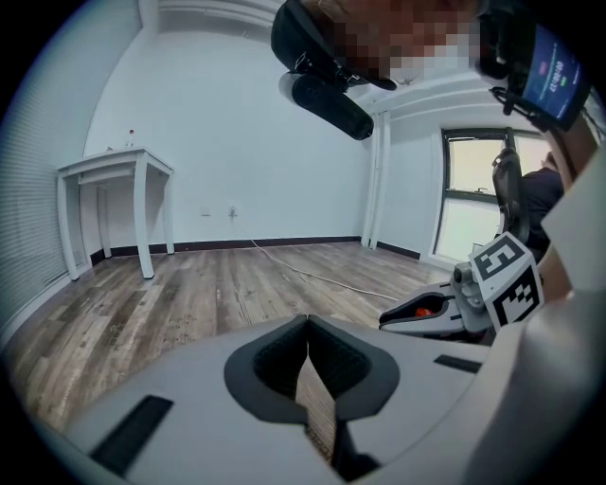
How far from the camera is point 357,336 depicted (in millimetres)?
70

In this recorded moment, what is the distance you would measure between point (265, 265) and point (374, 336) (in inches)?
40.24

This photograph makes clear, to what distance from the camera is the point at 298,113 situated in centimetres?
130.8

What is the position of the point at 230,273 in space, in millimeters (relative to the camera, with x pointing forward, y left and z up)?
(848, 477, -191)

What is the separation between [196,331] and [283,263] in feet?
2.514

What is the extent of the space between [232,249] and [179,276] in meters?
0.640

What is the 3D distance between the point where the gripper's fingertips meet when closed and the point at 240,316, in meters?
0.525

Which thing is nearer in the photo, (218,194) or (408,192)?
(218,194)

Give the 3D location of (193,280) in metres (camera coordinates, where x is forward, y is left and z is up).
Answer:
(0.685, 0.638, -0.214)

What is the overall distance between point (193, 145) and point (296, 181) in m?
1.093

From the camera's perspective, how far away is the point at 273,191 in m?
1.433

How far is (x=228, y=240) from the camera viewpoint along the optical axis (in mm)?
1325

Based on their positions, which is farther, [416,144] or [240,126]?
[416,144]

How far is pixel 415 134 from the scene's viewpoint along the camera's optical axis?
1.327m

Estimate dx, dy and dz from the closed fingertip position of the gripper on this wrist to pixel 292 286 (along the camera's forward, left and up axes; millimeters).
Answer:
(669, 80, -187)

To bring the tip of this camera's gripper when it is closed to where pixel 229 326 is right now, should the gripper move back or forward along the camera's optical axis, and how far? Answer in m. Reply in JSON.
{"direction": "forward", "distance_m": 0.331}

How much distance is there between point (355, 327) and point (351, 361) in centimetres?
2.6

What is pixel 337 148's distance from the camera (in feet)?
5.526

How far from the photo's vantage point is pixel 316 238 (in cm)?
187.6

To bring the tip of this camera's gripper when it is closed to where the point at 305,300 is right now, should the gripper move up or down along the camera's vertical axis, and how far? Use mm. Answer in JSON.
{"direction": "down", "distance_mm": 222}

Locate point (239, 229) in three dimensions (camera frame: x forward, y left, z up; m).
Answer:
(1.354, 0.660, 0.139)

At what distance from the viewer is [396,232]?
5.764 ft

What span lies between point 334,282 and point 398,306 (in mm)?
709

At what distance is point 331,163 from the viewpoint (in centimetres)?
169.8

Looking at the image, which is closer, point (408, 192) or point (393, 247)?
point (408, 192)
